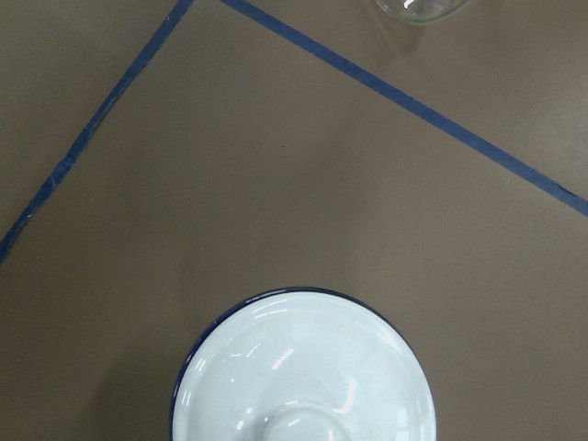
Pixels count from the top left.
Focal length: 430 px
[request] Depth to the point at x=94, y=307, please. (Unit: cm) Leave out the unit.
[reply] 27.8
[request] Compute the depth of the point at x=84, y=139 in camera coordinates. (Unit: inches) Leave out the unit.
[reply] 11.6
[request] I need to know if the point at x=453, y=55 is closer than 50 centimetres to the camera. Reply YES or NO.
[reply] YES
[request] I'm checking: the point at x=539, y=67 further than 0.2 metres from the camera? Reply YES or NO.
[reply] YES
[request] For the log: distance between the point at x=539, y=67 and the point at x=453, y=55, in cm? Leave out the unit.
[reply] 6.2
